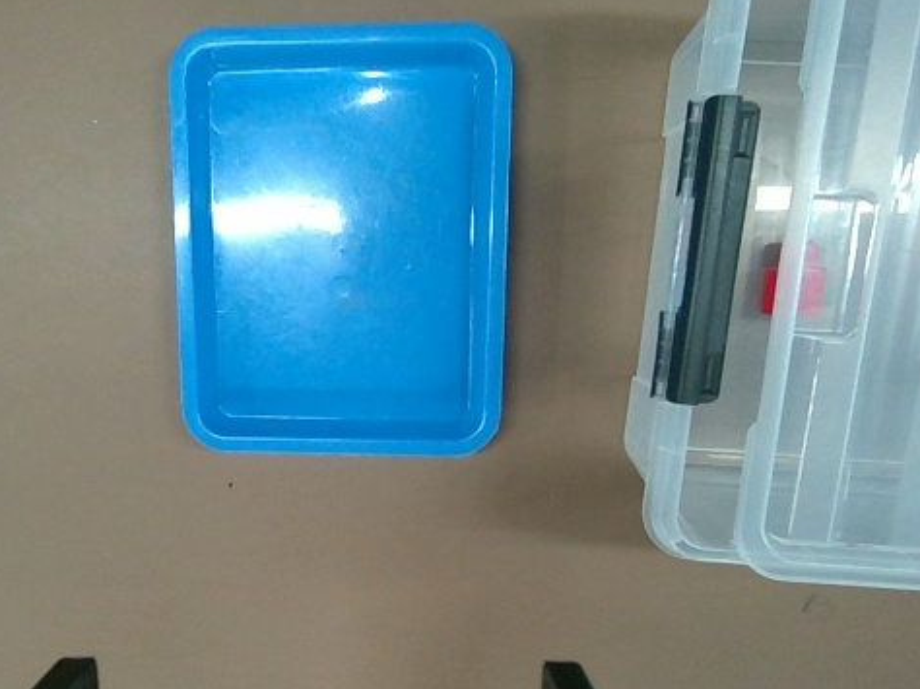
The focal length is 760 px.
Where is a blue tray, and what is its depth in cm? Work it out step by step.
Pixel: (342, 156)
Endpoints: (341, 28), (341, 451)
Size in pixels = 451 - 28 = 423 px
Actual size: about 32.4 cm
Depth = focal length * actual size / size in pixels = 760 * 32.4 / 423 = 58.2 cm
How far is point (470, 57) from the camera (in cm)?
56.4
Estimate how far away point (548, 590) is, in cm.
66.2
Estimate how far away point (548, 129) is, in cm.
58.9
